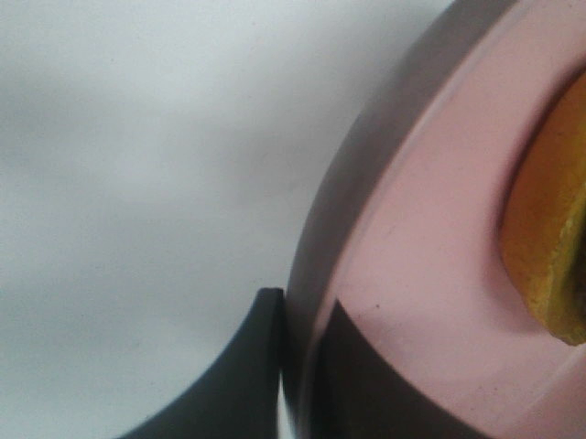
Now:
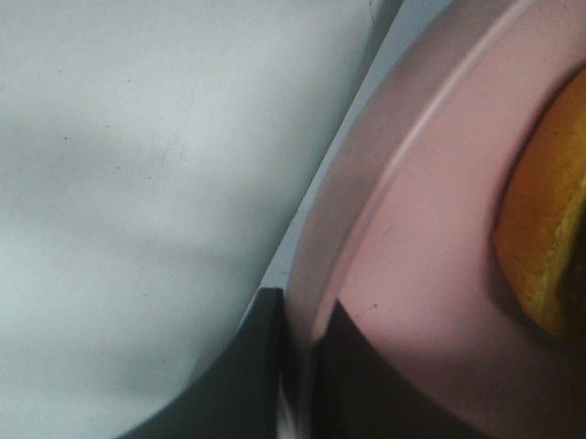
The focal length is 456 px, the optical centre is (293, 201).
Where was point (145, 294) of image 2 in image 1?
hidden
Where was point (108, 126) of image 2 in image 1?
out of view
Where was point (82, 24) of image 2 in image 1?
out of view
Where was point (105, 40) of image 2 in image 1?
out of view
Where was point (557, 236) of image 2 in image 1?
moved
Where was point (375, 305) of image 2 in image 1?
moved
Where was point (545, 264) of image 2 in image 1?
moved
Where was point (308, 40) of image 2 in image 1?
out of view
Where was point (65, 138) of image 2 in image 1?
out of view
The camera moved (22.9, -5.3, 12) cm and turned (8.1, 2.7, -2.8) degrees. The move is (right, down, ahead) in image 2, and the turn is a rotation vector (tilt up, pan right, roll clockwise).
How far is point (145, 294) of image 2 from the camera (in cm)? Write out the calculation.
Match in image 1: hidden, so can't triangulate
Depth by eye ≈ 19.7 cm
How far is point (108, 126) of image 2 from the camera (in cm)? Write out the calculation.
Match in image 1: out of view, so can't triangulate
Depth by eye ≈ 16.9 cm
